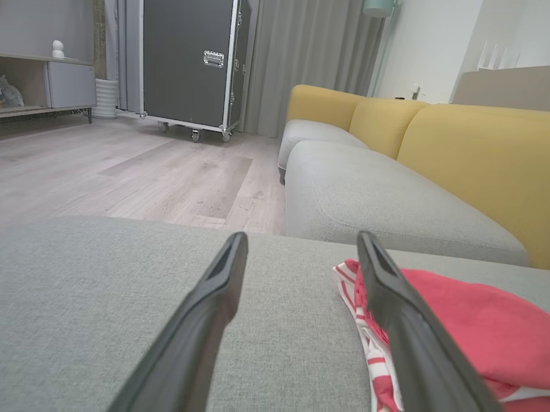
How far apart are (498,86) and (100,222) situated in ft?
5.623

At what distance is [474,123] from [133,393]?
1.274 metres

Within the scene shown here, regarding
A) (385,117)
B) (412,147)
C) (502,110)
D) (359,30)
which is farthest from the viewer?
(359,30)

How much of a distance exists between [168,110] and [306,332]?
8.507 ft

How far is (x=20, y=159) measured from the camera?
5.038 ft

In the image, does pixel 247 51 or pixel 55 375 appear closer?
pixel 55 375

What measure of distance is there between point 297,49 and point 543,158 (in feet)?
10.334

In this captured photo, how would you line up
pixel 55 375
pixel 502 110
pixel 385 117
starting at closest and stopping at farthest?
pixel 55 375
pixel 502 110
pixel 385 117

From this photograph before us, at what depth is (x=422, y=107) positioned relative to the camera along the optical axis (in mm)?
1527

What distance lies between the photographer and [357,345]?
22.1 cm

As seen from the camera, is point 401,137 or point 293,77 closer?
point 401,137

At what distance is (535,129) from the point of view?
73.1cm

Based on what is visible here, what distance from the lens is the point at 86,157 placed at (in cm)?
173.3

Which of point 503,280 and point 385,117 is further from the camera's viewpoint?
point 385,117

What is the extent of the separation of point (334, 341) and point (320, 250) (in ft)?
0.556

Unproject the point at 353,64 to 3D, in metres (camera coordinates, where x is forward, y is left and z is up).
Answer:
(3.349, -0.942, 1.702)

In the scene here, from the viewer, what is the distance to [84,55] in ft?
9.241

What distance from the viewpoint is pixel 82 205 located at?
117.3 cm

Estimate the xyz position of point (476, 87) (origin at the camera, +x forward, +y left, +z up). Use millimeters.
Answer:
(1446, -1104, 655)

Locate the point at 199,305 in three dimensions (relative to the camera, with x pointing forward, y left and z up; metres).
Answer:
(0.073, 0.019, -0.026)

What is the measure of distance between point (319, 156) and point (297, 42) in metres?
2.732

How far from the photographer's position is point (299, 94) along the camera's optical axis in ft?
8.873

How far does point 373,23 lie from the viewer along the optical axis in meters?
3.198
